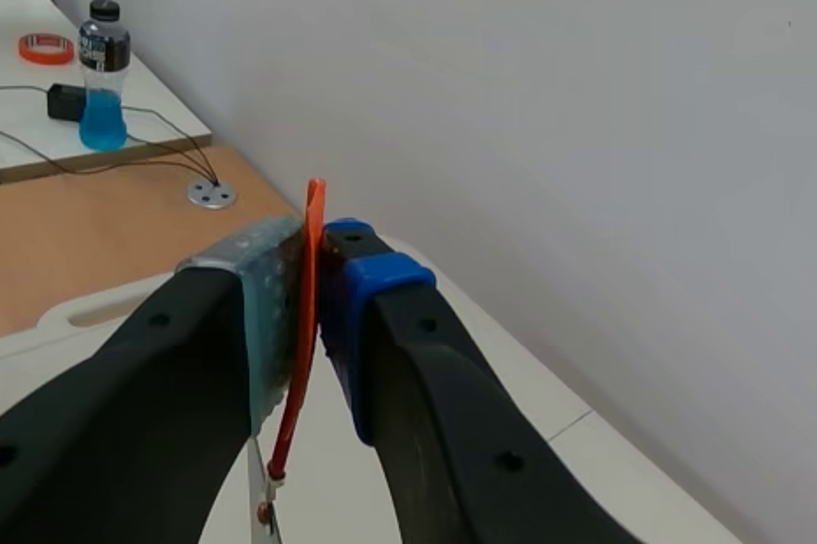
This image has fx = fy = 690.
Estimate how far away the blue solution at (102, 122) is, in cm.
102.3
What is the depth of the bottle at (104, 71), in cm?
102.6
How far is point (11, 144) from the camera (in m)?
0.991
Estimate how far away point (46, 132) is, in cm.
103.2
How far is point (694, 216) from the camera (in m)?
0.608
